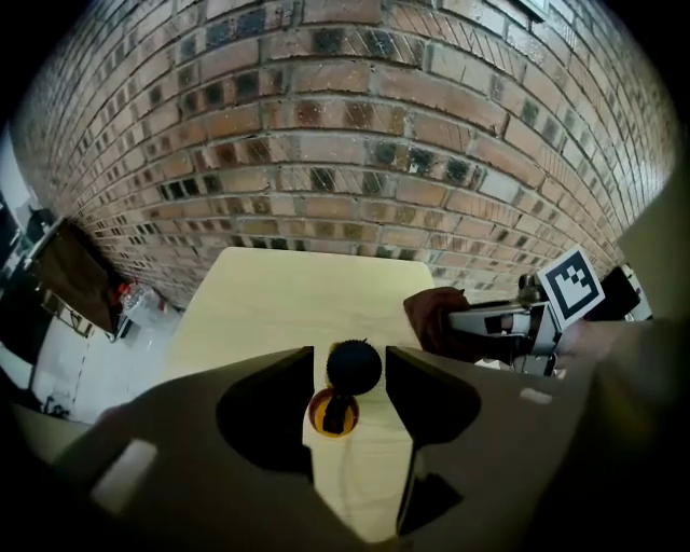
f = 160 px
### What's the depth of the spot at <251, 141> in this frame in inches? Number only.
8.9

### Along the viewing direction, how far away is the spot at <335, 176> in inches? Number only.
11.2

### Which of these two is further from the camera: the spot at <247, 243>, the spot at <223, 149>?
spot at <247, 243>

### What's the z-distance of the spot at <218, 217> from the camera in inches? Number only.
13.8

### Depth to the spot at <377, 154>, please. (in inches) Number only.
9.8

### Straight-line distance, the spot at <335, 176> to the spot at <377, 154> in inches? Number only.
3.4

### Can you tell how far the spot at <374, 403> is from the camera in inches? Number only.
8.8

